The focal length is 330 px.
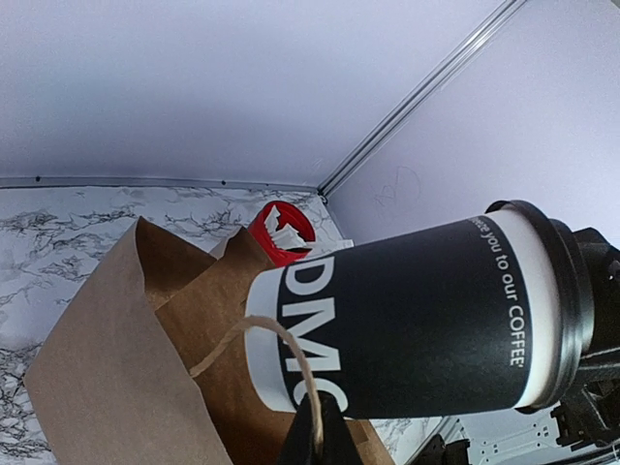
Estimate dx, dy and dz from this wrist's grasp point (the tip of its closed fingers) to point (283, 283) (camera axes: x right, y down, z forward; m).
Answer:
(-0.012, -0.038, 0.020)

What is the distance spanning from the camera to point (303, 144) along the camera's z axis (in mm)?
764

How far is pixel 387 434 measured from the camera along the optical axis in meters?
0.572

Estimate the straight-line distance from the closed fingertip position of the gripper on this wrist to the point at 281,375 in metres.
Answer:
0.018

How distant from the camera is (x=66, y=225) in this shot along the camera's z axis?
42.1cm

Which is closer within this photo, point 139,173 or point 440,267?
point 440,267

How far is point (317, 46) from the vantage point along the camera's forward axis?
522 millimetres

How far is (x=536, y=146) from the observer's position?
58.9 centimetres

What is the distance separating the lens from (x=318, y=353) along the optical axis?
0.098m

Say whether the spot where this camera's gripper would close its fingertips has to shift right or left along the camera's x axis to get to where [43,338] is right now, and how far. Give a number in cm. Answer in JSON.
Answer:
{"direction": "left", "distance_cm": 36.2}

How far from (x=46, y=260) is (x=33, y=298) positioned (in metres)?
0.067

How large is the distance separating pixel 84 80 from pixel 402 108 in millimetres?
715

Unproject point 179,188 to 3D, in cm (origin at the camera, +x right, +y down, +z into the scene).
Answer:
(-27.7, -10.3, 62.3)

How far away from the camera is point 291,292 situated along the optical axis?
109mm

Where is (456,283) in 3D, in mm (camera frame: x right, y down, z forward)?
(42, 13, 91)

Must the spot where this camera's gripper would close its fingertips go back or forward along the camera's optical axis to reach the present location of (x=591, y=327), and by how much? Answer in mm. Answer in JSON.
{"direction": "back", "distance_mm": 17}

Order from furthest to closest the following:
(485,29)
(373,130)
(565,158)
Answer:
(373,130) > (485,29) > (565,158)

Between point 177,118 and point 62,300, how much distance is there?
14.09 inches

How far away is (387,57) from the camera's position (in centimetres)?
61.7

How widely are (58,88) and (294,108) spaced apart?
0.448 m

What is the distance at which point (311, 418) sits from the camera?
0.252 ft

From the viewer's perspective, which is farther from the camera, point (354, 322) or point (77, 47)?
point (77, 47)

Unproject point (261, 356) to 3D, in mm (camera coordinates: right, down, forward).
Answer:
(-19, 40, 107)

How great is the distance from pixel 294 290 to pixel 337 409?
0.139 feet

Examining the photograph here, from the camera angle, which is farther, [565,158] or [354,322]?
[565,158]

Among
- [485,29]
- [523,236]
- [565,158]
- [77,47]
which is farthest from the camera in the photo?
[485,29]

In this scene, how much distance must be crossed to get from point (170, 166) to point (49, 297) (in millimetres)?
355
